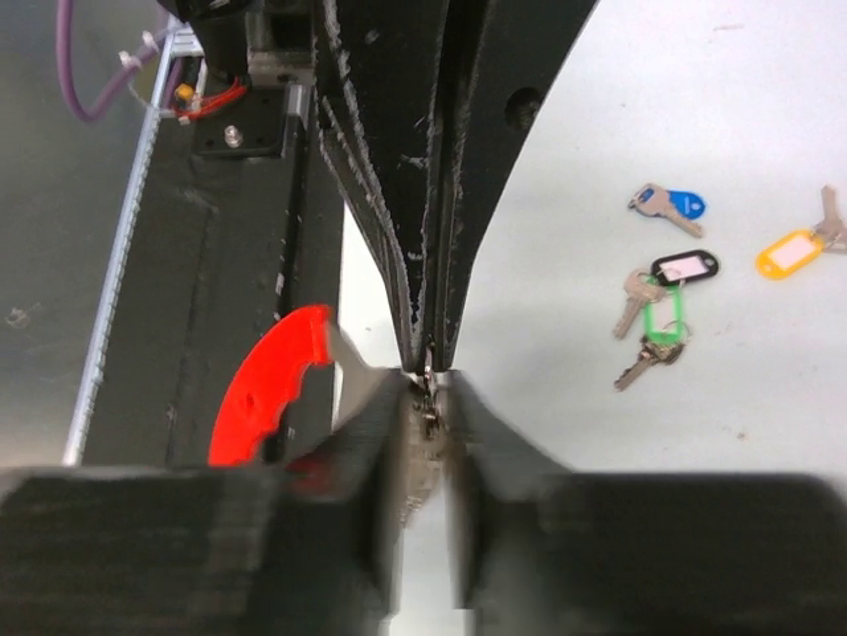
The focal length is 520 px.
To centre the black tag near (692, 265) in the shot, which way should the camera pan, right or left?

right

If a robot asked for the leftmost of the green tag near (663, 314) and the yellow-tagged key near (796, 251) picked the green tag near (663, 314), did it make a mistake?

no

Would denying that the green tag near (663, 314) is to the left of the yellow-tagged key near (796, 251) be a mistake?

yes

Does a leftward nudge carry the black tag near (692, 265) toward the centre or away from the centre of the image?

toward the centre

